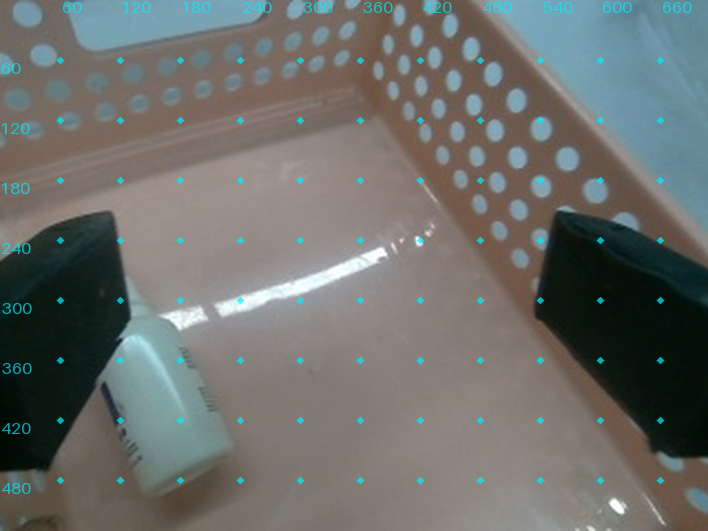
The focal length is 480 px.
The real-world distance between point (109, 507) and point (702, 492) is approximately 8 inches.
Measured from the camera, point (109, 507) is 6 inches away.
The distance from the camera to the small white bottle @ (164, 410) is 5 inches.
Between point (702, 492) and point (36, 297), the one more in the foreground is point (36, 297).
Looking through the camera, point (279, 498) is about 6 inches away.
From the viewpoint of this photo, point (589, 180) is 7 inches away.
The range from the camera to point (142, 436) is 5 inches.
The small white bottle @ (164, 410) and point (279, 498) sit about 2 inches from each other.
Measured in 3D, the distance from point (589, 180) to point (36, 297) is 7 inches.
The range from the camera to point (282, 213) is 9 inches.
